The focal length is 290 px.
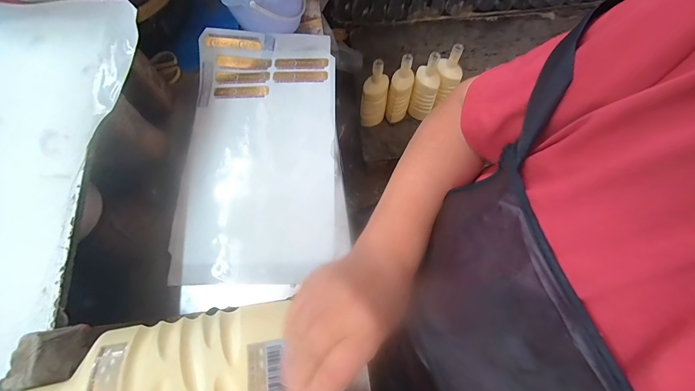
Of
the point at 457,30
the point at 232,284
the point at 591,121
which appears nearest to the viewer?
the point at 591,121

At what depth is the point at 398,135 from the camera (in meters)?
1.06

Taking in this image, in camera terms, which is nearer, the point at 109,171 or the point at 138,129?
the point at 138,129

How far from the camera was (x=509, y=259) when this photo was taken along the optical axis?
0.20 meters

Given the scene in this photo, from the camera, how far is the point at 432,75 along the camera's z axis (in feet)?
2.98

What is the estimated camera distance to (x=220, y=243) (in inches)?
16.83

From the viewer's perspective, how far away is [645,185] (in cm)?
14.8

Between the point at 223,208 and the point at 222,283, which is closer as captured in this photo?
the point at 222,283

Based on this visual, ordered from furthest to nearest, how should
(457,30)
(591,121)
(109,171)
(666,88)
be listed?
(457,30) > (109,171) > (591,121) > (666,88)

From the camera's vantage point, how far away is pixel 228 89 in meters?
0.50

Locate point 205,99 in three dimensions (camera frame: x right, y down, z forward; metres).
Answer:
(-0.240, -0.161, 0.497)

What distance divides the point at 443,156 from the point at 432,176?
0.075 ft

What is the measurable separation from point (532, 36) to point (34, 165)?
1540 mm

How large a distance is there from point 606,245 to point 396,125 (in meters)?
0.95

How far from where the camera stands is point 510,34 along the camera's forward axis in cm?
121.6

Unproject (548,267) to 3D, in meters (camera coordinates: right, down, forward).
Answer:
(0.124, 0.044, 0.182)

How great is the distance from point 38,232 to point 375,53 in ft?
3.88

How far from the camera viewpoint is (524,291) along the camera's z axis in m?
0.19

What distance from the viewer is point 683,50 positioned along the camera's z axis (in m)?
0.14

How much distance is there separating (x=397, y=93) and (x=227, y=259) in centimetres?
73.8

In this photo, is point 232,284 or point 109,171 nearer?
point 232,284

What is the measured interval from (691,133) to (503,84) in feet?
0.42

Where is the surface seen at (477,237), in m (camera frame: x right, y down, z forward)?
(0.099, 0.032, 0.225)
